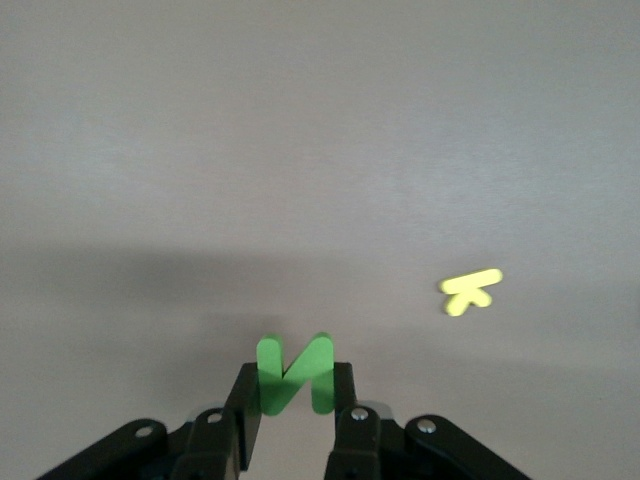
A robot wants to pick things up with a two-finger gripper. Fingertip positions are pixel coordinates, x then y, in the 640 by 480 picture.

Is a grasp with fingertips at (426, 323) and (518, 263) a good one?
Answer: Yes

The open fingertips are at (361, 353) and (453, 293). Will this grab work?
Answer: No

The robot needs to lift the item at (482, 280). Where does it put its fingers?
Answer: [[460, 255], [478, 324]]

